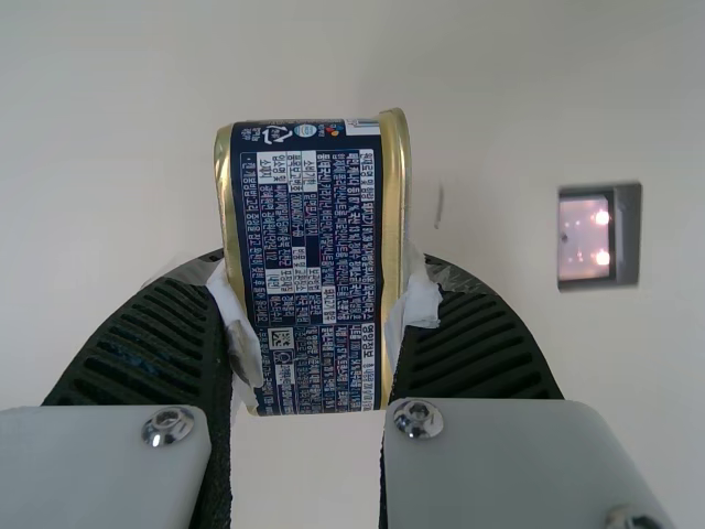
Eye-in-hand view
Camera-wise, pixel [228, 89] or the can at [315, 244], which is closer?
The can at [315, 244]

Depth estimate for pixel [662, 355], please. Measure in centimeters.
Approximately 26.1 centimeters

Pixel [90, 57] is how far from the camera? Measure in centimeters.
Approximately 20.8 centimeters

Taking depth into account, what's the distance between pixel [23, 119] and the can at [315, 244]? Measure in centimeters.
Approximately 19.7 centimeters

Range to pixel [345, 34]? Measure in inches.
Approximately 8.5 inches

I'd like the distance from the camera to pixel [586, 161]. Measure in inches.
Approximately 9.4 inches

